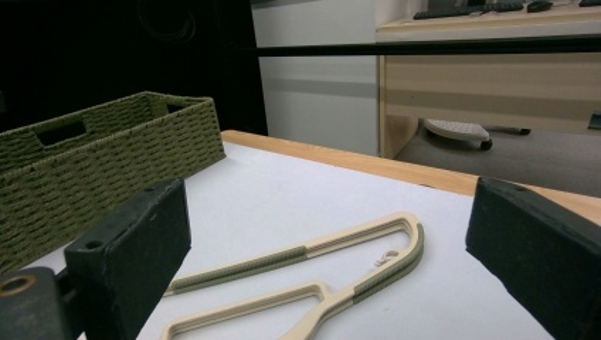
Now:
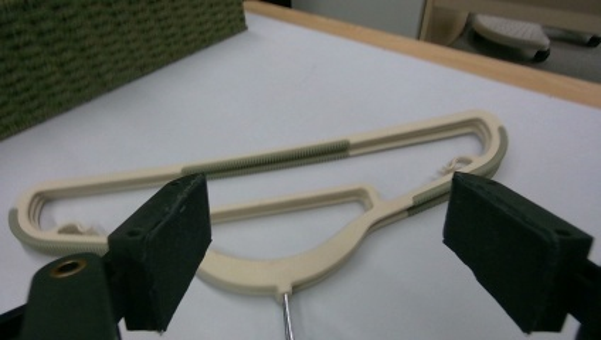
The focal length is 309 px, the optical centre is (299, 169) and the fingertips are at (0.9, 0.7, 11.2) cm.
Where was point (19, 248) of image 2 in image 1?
out of view
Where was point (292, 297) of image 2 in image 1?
out of view
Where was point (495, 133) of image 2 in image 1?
[415, 229]
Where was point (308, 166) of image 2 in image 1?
[274, 270]
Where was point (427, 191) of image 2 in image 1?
[366, 281]
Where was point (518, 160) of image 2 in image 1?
[436, 248]
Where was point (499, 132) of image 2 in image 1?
[418, 228]
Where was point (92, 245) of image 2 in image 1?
out of view
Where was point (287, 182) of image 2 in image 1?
[258, 285]
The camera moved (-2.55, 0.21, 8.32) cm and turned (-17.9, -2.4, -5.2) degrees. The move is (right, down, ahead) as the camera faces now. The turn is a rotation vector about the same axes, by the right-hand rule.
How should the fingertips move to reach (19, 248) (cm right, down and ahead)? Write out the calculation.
Match in image 1: out of view, so can't triangulate
Depth by eye ≈ 23.4 cm
Right of the camera ≈ -21.5 cm
Down from the camera ≈ 6.1 cm
From the fingertips = (right, down, depth) - fingertips = (-21.5, 6.1, 23.4) - (0.9, 0.7, 11.2) = (-22.4, 5.4, 12.2) cm
Between the fingers? no
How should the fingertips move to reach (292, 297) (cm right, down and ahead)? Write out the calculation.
Match in image 1: out of view, so can't triangulate
Depth by eye ≈ 19.4 cm
Right of the camera = (x - centre x) × depth / focal length = (292 - 299) × 19.4 / 309 = -0.4 cm
Down from the camera = (y - centre y) × depth / focal length = (297 - 169) × 19.4 / 309 = 8.0 cm
From the fingertips = (right, down, depth) - fingertips = (-0.4, 8.0, 19.4) - (0.9, 0.7, 11.2) = (-1.3, 7.3, 8.2) cm
Between the fingers? no
